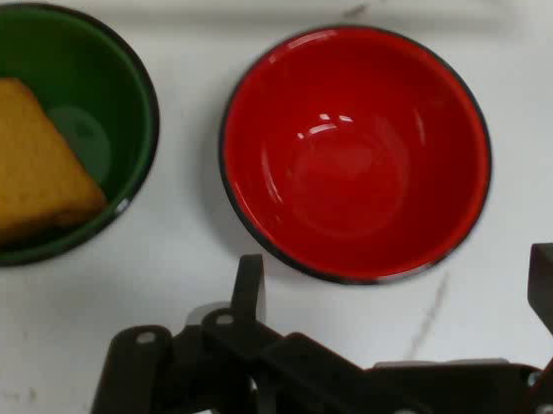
The photo places the spot at pixel [224, 60] at a depth of 15.5 inches.
The spot at pixel [16, 232] and the red bowl seen at [356, 152] are 7.9 inches apart.
The real-world distance between the spot at pixel [382, 25] and the spot at pixel [340, 391] is approximately 13.7 inches.
